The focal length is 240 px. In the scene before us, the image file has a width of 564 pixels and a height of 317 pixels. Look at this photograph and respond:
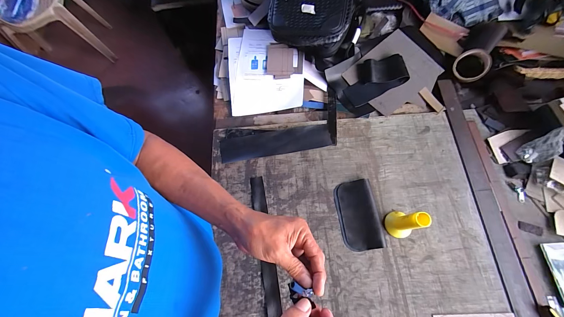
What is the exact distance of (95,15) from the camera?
6.592ft

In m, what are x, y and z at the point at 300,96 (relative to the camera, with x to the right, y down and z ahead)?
(0.058, -0.190, 0.744)

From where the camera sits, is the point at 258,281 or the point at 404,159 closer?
the point at 258,281

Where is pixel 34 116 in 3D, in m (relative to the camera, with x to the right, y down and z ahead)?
(-0.214, -0.037, 0.210)

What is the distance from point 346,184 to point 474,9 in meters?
0.713

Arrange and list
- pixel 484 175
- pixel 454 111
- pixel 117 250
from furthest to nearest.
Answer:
pixel 454 111 > pixel 484 175 > pixel 117 250

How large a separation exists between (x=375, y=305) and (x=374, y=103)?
0.529m

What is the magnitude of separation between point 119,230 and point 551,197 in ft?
2.921

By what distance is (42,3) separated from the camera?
164.6 centimetres

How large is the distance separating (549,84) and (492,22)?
0.255 meters

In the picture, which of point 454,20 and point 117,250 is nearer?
point 117,250

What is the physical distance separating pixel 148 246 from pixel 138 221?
0.099ft

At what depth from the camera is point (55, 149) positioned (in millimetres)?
214

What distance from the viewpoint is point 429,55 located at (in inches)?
29.74

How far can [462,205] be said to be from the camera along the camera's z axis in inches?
23.71

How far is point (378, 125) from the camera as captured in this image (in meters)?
0.693

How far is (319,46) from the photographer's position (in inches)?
29.00

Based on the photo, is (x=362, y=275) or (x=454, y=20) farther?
(x=454, y=20)

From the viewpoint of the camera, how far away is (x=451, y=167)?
0.641 metres

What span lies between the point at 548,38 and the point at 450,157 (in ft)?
1.687

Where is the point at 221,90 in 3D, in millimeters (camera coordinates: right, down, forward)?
(-195, -219, 784)

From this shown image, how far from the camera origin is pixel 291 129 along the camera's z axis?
694 mm

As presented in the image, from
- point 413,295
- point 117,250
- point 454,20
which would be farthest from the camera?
point 454,20
